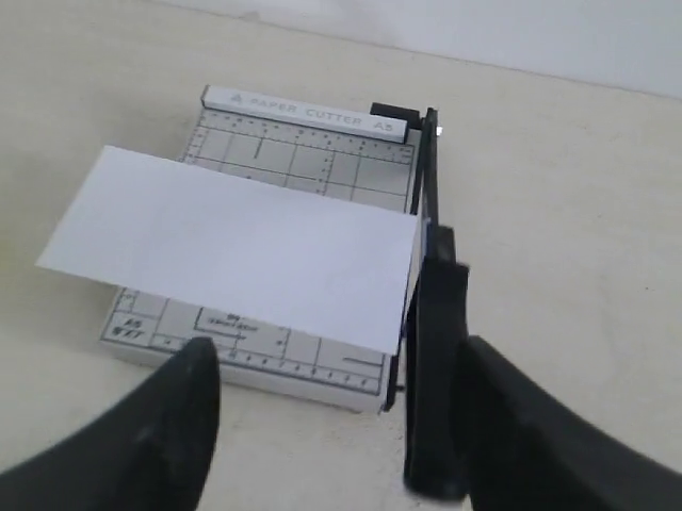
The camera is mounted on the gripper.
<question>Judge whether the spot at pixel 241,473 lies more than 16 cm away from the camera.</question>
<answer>yes</answer>
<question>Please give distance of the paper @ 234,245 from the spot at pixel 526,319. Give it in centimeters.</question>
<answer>21.3 cm</answer>
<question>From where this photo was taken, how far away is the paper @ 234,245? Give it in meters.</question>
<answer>0.360 m</answer>
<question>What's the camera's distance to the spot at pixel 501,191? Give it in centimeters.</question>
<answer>43.8 cm</answer>
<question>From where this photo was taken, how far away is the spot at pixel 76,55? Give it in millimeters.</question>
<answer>508 mm</answer>
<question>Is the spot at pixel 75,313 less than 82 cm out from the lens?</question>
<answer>yes</answer>
